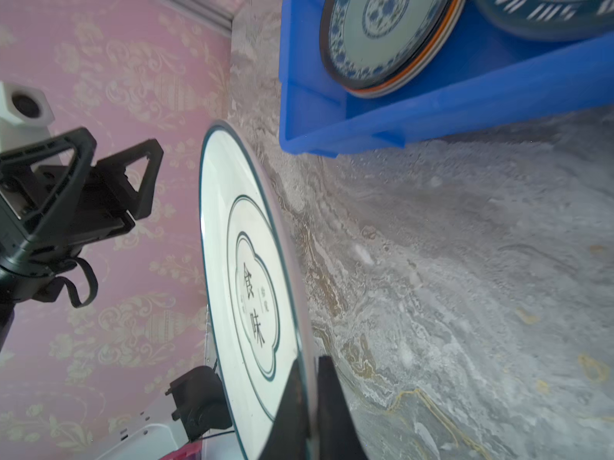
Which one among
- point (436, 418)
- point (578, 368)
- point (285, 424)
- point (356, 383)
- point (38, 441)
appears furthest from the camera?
point (38, 441)

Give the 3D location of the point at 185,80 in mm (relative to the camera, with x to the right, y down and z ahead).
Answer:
(-309, -357, 653)

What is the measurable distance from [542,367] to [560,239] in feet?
0.298

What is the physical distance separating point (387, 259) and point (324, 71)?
0.224m

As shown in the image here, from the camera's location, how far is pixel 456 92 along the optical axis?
0.147m

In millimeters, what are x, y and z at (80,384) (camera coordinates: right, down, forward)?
(-503, 320, 585)

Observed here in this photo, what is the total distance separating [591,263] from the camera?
173 mm

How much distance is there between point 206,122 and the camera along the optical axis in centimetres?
69.5

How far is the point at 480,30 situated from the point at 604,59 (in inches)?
5.99

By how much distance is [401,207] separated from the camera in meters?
0.281

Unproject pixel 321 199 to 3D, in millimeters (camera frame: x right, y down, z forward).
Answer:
(22, -42, 380)

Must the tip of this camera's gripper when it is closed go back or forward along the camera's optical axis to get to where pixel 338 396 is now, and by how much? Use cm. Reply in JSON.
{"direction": "back", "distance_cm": 2.5}

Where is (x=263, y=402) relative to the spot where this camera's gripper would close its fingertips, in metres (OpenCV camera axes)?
(-0.025, 0.044, 0.055)

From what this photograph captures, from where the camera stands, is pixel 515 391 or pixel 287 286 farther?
pixel 515 391

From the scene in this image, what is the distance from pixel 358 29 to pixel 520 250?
26.0cm

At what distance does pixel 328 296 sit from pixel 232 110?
49.2 cm

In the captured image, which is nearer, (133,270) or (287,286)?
(287,286)

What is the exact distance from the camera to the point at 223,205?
0.567 ft

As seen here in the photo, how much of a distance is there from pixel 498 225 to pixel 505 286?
4.7 centimetres

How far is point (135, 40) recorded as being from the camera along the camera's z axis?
0.581m

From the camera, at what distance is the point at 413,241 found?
0.272 m

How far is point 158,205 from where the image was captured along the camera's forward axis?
643 millimetres

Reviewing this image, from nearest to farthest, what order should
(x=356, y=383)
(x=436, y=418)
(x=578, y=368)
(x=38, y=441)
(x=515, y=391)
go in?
(x=578, y=368)
(x=515, y=391)
(x=436, y=418)
(x=356, y=383)
(x=38, y=441)

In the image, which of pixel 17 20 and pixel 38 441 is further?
pixel 38 441

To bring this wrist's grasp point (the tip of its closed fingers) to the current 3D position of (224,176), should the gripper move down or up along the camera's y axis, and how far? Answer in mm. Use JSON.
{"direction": "up", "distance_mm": 79}

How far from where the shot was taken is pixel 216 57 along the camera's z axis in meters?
0.694

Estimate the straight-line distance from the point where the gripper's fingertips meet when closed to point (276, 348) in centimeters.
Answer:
3.9
